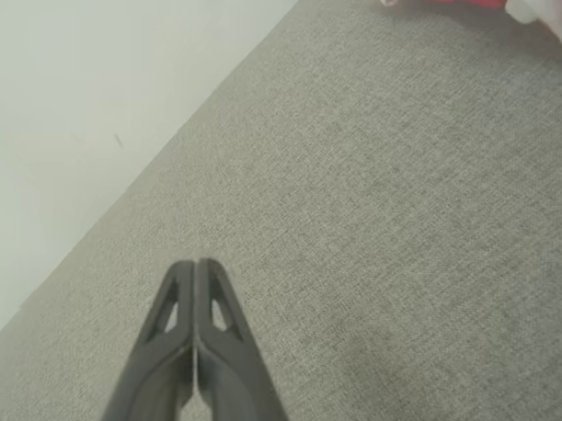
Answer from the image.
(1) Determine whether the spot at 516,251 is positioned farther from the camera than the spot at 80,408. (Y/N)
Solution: N.
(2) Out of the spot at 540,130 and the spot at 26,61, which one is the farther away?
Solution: The spot at 26,61.
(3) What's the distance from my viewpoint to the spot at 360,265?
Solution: 20.1 centimetres.
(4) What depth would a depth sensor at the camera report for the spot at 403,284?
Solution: 18.1 centimetres.
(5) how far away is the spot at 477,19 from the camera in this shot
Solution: 25.8 centimetres.
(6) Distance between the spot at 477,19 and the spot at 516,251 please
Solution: 14.7 centimetres.
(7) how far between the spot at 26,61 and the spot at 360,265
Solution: 49.9 centimetres.
